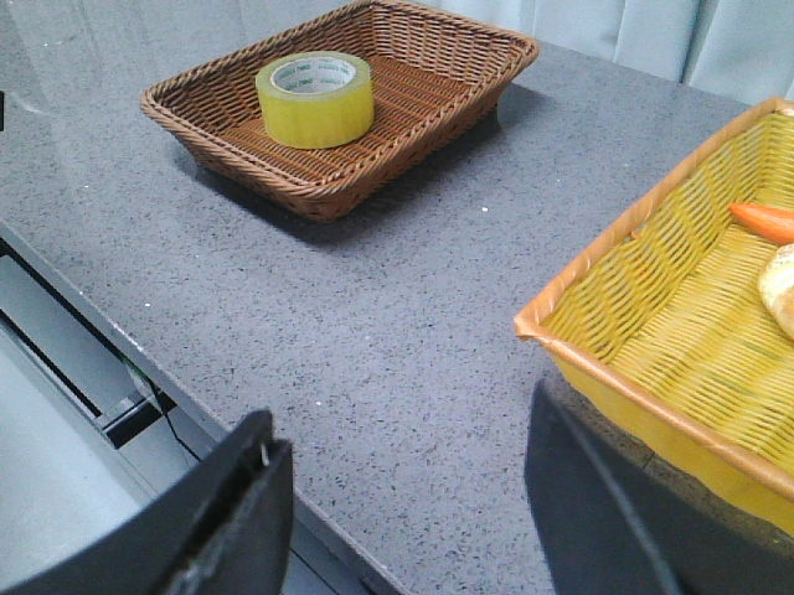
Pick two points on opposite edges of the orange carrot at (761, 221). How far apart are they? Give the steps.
Actual span: about 2.3 cm
Opposite edges: (759, 235), (765, 206)
Span in pixels = sqrt((765 - 759)^2 + (235 - 206)^2) = 30 px
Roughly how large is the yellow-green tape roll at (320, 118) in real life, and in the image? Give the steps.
Actual span: about 10.5 cm
Opposite edges: (261, 106), (372, 93)
Span in pixels = sqrt((372 - 261)^2 + (106 - 93)^2) = 112 px
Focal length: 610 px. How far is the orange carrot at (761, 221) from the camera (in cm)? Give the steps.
Distance = focal length * actual span / span in pixels = 610 * 2.3 / 30 = 46.8 cm
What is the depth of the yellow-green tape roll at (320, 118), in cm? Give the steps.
Distance = focal length * actual span / span in pixels = 610 * 10.5 / 112 = 57.2 cm
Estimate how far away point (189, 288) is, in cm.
47.1
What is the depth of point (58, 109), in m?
0.68
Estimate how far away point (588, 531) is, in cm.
8.3
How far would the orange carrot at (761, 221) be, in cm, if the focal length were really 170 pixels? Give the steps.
Distance = focal length * actual span / span in pixels = 170 * 2.3 / 30 = 13.0 cm
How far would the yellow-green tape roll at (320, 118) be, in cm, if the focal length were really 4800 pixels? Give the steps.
Distance = focal length * actual span / span in pixels = 4800 * 10.5 / 112 = 450.0 cm
